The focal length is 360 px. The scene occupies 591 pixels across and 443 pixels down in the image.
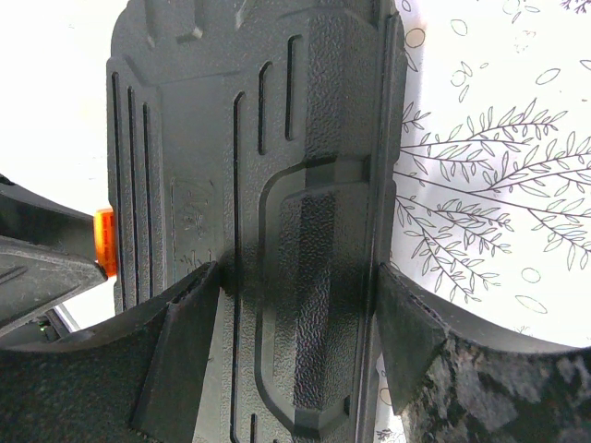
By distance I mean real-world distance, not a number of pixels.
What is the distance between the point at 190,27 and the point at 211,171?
0.187 feet

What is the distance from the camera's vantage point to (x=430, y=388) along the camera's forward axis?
8.3 cm

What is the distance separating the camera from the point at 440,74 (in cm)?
14.4

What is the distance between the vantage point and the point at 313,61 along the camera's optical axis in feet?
0.349

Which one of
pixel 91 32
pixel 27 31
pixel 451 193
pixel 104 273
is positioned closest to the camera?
pixel 451 193

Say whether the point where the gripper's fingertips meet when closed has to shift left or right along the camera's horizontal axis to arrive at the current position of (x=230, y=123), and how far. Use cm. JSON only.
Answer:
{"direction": "left", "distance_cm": 2.4}

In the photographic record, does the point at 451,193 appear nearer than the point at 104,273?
Yes

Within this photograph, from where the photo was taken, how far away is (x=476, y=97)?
138 millimetres

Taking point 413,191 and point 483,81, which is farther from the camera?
point 413,191

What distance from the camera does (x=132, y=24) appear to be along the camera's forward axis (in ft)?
0.542

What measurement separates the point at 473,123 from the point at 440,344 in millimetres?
98

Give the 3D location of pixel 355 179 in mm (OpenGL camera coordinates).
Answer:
(19, 15, -121)

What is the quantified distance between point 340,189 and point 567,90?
0.086m

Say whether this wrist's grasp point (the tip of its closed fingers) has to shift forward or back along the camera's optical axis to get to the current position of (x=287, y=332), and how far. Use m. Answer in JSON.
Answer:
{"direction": "back", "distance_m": 0.027}

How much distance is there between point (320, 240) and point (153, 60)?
114 millimetres

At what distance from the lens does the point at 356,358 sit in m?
0.134

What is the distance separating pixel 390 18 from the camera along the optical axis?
119mm

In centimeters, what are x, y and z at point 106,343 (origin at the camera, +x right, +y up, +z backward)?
(-3.6, -2.2, -6.7)

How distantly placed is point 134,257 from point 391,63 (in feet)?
0.496

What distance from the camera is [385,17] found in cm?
11.8

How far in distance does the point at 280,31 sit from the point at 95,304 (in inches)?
14.01

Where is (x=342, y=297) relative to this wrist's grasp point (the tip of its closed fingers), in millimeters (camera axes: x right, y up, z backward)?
(15, -6, 27)

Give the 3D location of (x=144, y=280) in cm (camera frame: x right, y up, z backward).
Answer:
(-7.9, -2.8, -18.4)

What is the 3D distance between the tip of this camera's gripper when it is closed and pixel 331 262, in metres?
0.036

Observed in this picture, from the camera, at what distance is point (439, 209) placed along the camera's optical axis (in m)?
0.152

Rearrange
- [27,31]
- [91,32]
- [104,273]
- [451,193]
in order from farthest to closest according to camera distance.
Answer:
1. [27,31]
2. [91,32]
3. [104,273]
4. [451,193]
